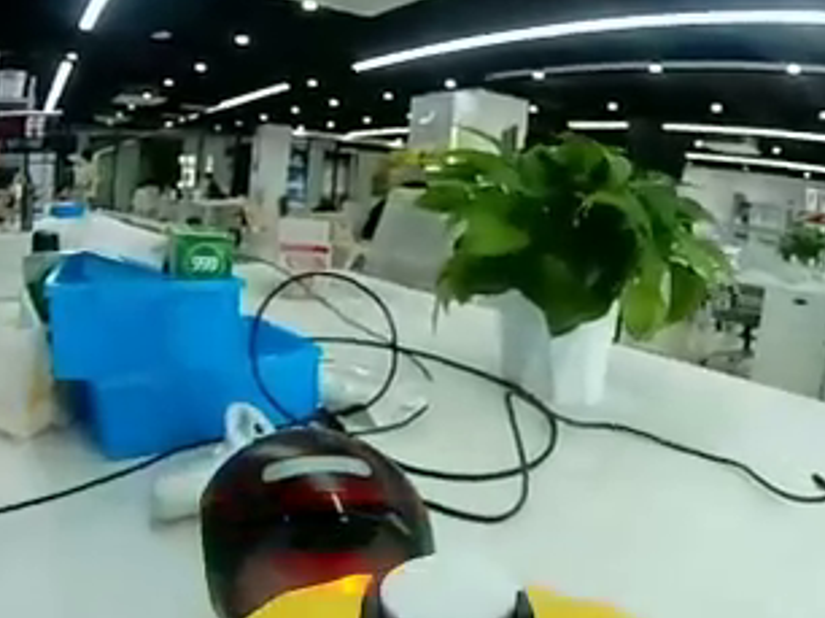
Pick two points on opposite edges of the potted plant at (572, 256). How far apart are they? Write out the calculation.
True size: about 27.3 cm
Edges: (475, 150), (644, 335)
Size in pixels = sqrt((644 - 475)^2 + (335 - 150)^2) = 251 px
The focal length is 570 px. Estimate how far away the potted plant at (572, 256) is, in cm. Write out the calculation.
Distance from the camera = focal length * true size / size in pixels = 570 * 27.3 / 251 = 62.0 cm
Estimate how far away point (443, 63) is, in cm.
486.8
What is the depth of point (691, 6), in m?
3.45
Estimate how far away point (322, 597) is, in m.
0.09
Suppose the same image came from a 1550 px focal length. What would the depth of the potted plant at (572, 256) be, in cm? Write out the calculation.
Distance from the camera = focal length * true size / size in pixels = 1550 * 27.3 / 251 = 168.6 cm
